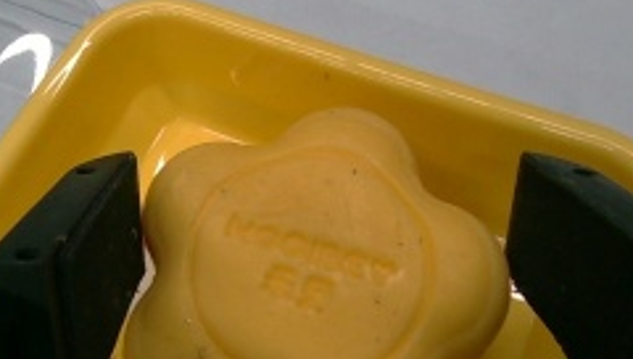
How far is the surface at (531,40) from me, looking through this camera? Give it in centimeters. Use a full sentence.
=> In camera coordinates, the surface at (531,40) has a depth of 16.5 centimetres.
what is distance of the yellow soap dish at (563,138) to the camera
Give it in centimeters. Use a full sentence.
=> The range from the camera to the yellow soap dish at (563,138) is 11.1 centimetres.
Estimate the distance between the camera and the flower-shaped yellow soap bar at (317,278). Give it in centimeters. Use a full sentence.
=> The flower-shaped yellow soap bar at (317,278) lies at roughly 8.8 centimetres from the camera.
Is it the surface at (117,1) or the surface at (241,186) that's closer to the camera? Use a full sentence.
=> Comparing how far the surface at (117,1) and the surface at (241,186) are from the camera, the nearer is the surface at (241,186).
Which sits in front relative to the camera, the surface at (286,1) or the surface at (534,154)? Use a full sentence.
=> When the surface at (286,1) and the surface at (534,154) are compared by distance to the camera, the closer is the surface at (534,154).
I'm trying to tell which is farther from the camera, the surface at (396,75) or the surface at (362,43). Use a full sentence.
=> Comparing the surface at (362,43) and the surface at (396,75), the more distant object is the surface at (362,43).
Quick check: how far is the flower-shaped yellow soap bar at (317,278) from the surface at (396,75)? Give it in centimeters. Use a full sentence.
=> The distance of the flower-shaped yellow soap bar at (317,278) from the surface at (396,75) is about 4.8 centimetres.
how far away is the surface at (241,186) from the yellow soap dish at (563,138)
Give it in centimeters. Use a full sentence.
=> In the real scene, the yellow soap dish at (563,138) and the surface at (241,186) are separated by 6.2 centimetres, point to point.
